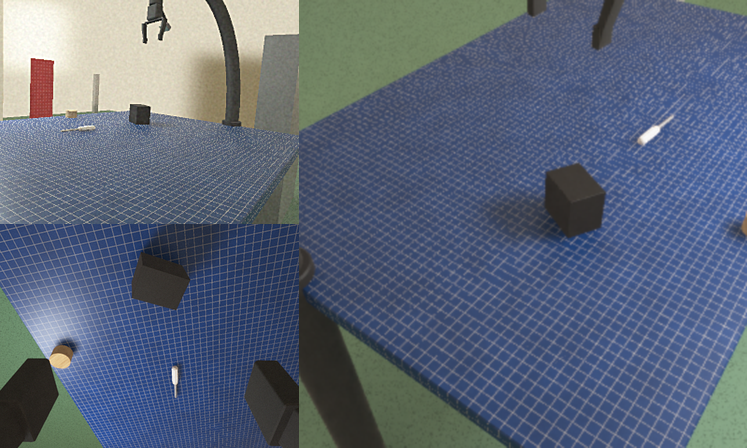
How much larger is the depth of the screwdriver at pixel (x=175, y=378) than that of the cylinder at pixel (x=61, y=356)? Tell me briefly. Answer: 0.093 m, approximately.
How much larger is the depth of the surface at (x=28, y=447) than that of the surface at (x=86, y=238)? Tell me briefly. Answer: 1.721 m, approximately.
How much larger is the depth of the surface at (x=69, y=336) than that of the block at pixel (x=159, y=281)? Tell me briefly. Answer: 0.144 m, approximately.
